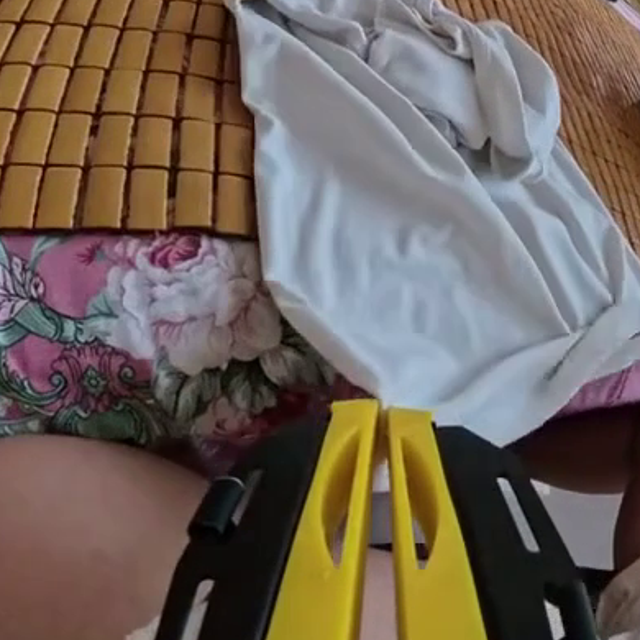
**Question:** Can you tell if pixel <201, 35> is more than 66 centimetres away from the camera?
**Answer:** no

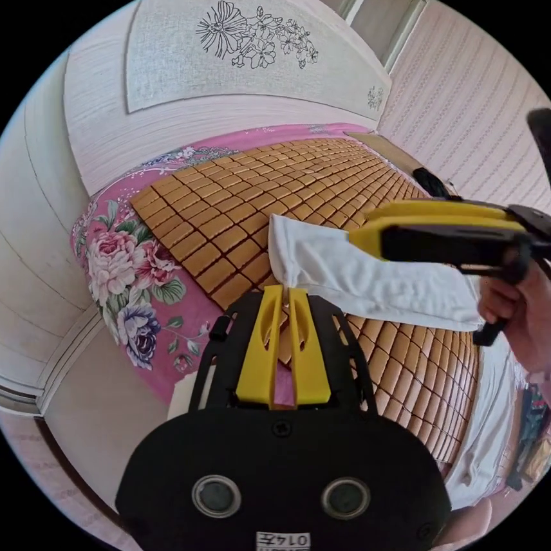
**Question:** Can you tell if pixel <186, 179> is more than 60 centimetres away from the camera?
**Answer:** no

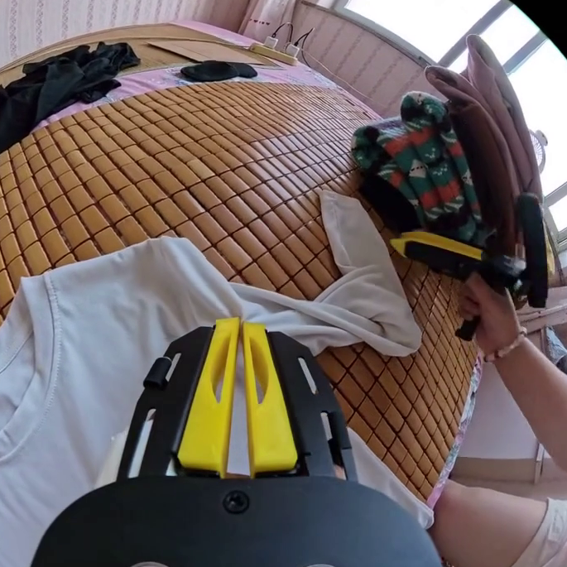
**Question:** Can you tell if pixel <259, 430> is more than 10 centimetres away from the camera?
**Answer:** no

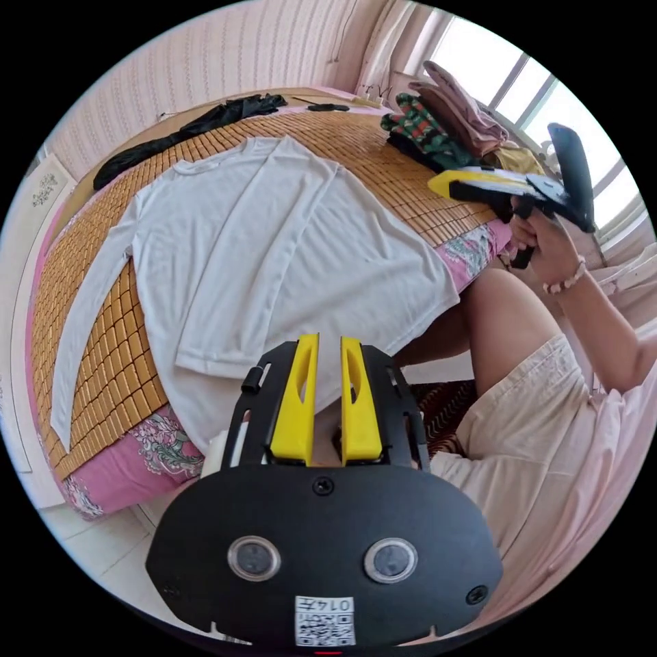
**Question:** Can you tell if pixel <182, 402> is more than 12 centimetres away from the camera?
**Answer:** yes

